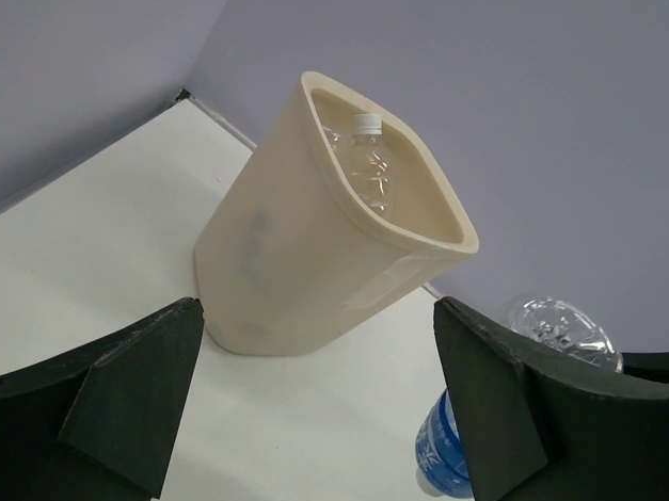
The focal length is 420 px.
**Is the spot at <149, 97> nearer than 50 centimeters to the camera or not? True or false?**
false

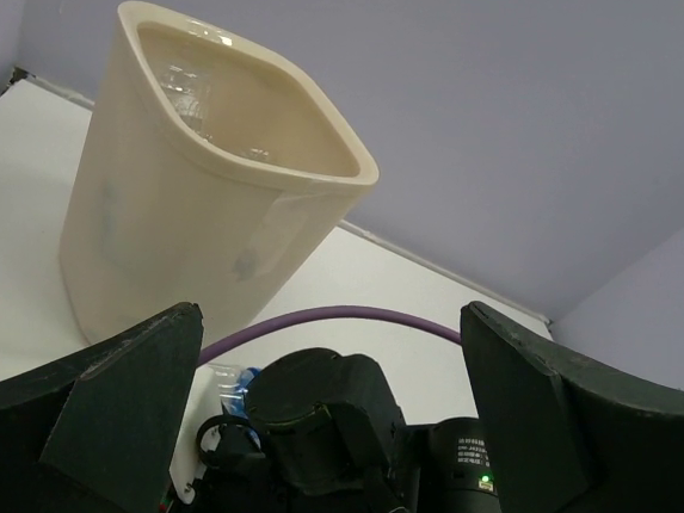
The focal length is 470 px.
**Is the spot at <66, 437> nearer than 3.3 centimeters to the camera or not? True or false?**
false

